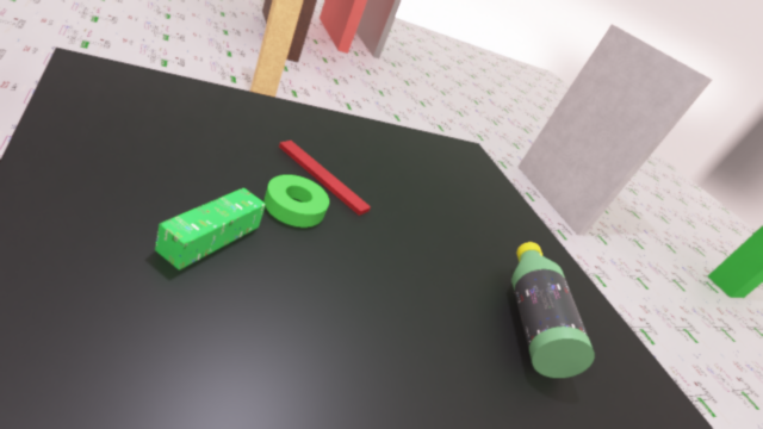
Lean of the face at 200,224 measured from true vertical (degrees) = 90
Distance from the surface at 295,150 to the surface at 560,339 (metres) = 0.399
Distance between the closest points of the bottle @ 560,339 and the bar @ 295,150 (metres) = 0.194
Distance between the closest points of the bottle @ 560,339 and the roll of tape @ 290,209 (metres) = 0.239
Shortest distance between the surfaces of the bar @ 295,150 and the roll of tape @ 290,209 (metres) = 0.033
